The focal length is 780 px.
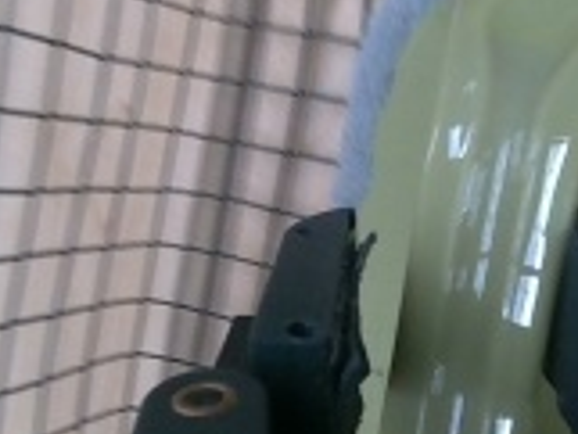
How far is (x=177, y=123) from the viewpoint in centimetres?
18.8

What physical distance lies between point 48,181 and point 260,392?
14.6 cm

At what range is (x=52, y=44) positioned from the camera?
0.625ft

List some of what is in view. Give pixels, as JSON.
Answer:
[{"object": "basket mesh", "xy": [62, 159]}]

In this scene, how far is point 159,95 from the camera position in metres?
0.189

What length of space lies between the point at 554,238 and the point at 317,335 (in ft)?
0.101

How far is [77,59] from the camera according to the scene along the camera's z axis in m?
0.199

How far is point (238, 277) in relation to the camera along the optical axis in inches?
7.17

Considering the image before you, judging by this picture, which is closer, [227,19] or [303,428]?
[303,428]

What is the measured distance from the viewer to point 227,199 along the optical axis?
0.183m

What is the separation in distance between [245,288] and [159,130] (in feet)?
0.142

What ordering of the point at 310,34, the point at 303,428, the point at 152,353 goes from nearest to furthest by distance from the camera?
the point at 303,428 < the point at 310,34 < the point at 152,353

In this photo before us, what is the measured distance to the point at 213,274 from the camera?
0.607ft

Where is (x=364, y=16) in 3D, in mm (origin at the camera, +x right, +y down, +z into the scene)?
(17, -43, 167)

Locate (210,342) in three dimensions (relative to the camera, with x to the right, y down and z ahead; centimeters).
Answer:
(-1.8, 3.0, 18.6)

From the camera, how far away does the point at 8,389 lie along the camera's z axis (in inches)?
8.05

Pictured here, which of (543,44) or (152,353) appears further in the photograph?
(152,353)

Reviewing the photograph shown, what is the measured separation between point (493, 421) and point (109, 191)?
133 mm
